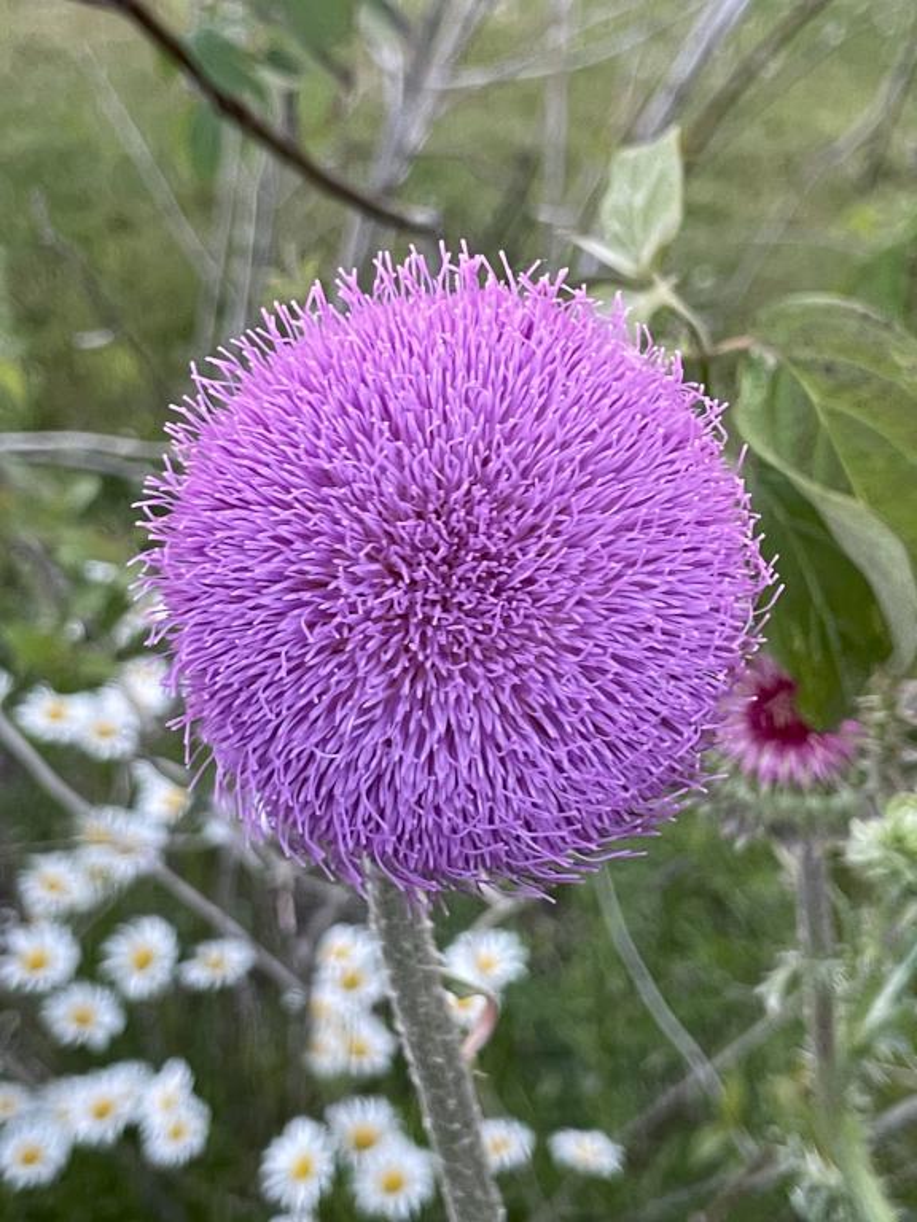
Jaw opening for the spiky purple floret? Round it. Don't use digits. six centimetres
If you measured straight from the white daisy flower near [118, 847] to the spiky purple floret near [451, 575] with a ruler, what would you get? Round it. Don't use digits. sixteen centimetres
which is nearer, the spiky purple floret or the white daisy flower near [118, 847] the spiky purple floret
